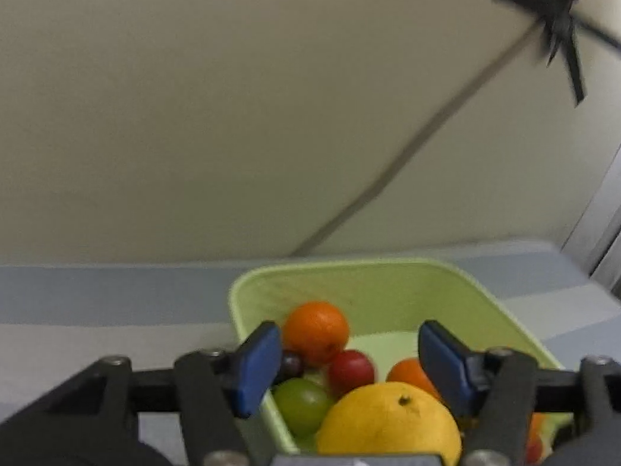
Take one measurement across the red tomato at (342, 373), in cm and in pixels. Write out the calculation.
Real size ≈ 2.6 cm
Edges: (327, 380), (370, 361)
Apparent size = √((370 - 327)² + (380 - 361)²) = 47 px
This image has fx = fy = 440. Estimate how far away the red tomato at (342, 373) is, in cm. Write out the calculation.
Distance from the camera = focal length × real size / apparent size = 440 × 2.6 / 47 = 24.3 cm
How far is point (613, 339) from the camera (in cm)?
39.2
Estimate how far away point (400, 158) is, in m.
0.369
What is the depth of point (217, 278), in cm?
31.8
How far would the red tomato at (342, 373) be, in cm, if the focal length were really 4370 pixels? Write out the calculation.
Distance from the camera = focal length × real size / apparent size = 4370 × 2.6 / 47 = 241.7 cm
